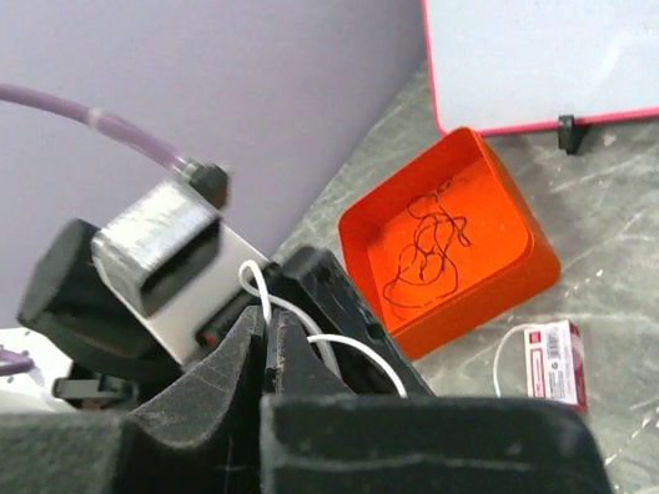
What is the distance between the camera and pixel (579, 154)?
53 centimeters
What is the distance between the camera and pixel (444, 151)?
59 centimeters
What is the distance between the camera and pixel (438, 0)?
61 centimeters
What is the distance between the camera and pixel (3, 470)?
3 centimeters
